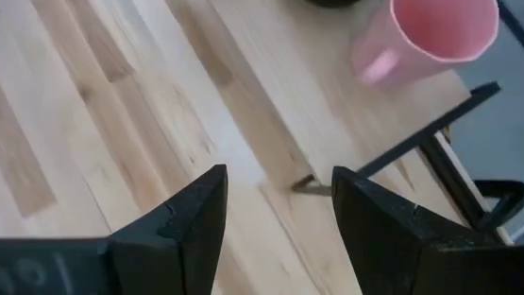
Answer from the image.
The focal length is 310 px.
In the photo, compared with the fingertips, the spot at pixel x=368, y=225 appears lower.
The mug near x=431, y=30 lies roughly 0.255 m from the fingertips.
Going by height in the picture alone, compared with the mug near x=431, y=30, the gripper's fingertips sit lower.
